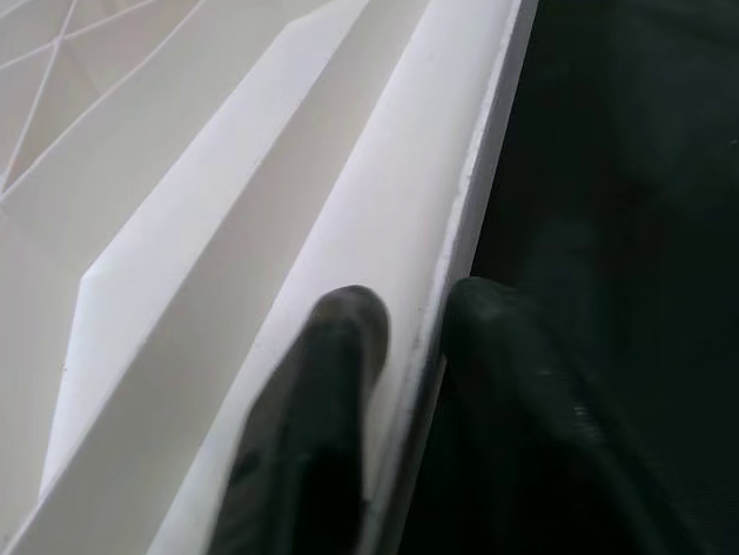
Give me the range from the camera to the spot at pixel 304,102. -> approximately 6.7 inches
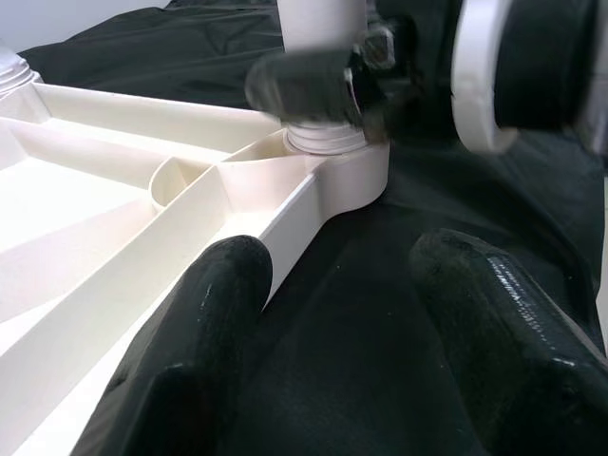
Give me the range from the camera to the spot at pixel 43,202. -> approximately 8.8 inches
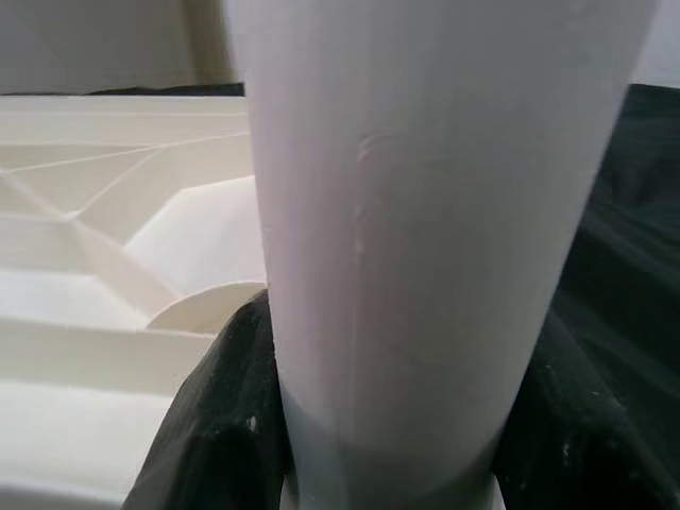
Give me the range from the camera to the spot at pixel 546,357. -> approximately 2.3 inches
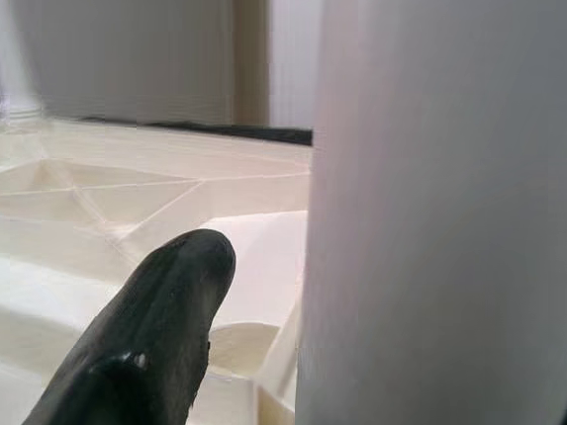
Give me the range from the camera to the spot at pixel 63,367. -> approximately 2.5 inches
